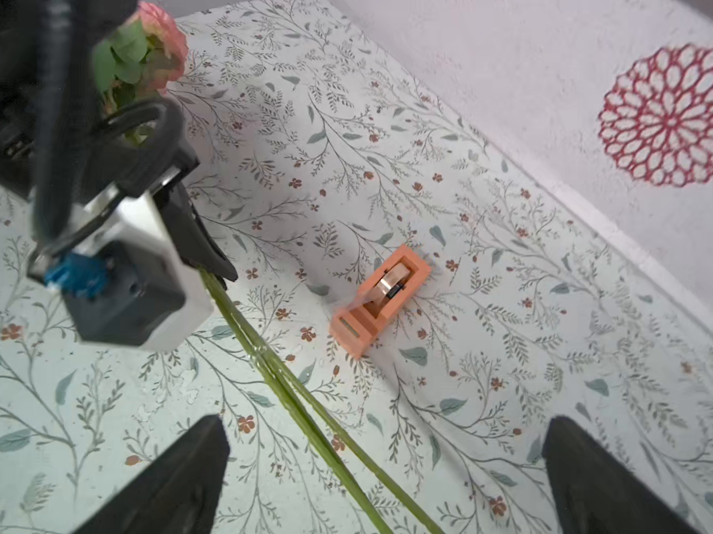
Please say distance from gripper finger tip until the orange tape dispenser. Give it in cm. -> About 27.3 centimeters
